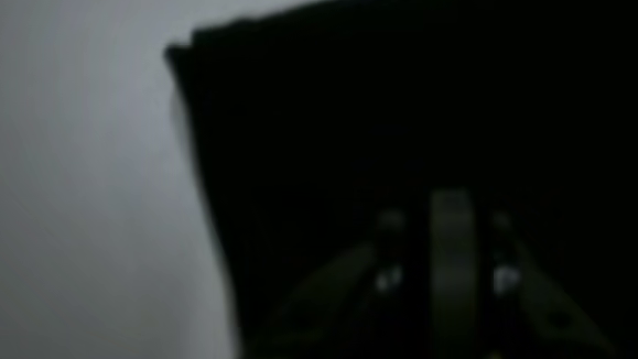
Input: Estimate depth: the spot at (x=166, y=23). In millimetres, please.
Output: Depth: 196 millimetres.
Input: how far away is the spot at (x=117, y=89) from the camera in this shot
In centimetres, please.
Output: Depth: 19.6 centimetres.
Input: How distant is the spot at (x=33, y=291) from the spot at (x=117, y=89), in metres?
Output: It comes to 0.066 metres.
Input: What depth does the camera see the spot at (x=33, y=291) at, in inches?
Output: Estimated at 7.7 inches.
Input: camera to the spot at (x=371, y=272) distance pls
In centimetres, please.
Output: Somewhere near 9.6 centimetres.
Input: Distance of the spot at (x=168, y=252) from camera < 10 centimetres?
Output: no
